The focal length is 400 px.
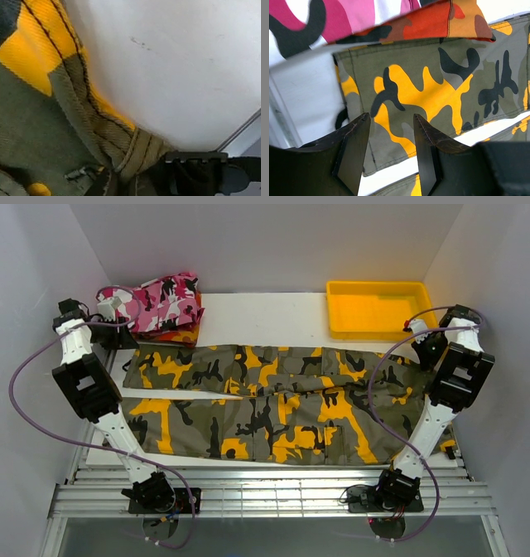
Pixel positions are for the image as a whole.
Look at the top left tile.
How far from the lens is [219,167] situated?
14.0 centimetres

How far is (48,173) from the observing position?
0.14m

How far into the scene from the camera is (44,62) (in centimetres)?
11.8

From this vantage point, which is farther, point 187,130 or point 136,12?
point 187,130

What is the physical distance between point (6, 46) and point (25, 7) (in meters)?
0.01

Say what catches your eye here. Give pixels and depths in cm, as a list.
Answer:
- black buckle (220, 173): 14.0 cm

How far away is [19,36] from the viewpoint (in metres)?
0.12

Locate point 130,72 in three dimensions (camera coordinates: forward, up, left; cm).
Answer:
(13.1, 0.8, 0.0)

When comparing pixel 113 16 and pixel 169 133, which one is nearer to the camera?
pixel 113 16

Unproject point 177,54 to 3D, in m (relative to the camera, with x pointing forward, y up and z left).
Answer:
(0.128, 0.014, -0.015)

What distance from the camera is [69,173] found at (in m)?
0.14

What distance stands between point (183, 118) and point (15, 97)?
5.8 cm

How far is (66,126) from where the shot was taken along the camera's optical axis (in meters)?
0.13

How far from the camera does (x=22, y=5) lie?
0.359 feet

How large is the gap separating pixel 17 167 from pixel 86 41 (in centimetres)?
4.9

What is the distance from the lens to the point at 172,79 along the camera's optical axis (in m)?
0.13

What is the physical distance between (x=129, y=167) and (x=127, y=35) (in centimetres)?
4.5
